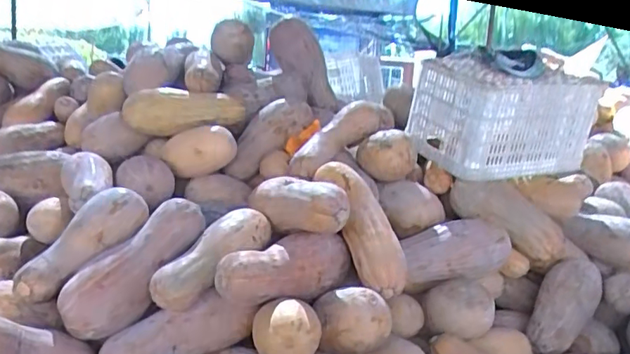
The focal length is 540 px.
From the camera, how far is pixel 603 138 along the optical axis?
2.567 metres

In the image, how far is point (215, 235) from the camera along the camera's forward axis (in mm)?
1312

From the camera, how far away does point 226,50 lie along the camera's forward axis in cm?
177.5

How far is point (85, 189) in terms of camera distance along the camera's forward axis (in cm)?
131.8

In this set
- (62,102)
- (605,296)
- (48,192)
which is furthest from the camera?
(62,102)

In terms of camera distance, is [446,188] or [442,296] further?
[446,188]

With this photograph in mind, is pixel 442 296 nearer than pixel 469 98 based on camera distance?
Yes

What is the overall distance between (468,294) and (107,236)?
35.95 inches

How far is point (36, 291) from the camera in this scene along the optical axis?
3.634ft

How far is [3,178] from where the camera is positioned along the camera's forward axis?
1470 mm

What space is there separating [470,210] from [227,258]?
854 millimetres

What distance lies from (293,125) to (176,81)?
1.284 feet

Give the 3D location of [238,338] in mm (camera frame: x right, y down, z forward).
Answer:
(-178, 377, 1257)

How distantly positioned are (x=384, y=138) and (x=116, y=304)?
3.081 ft

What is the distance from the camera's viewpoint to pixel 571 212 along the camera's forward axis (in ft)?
5.807

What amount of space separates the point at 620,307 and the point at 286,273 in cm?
107.7

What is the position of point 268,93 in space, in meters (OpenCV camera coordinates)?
(-0.157, -0.283, 1.813)

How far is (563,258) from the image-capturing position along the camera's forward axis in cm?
170.7

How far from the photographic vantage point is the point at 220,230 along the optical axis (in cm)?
132.4

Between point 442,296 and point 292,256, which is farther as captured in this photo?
point 442,296

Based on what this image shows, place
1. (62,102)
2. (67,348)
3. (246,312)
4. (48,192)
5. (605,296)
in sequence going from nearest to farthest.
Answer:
(67,348) < (246,312) < (48,192) < (605,296) < (62,102)

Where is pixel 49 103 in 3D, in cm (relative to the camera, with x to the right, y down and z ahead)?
(-91.5, -25.3, 185.5)

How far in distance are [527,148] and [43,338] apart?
144.9 cm
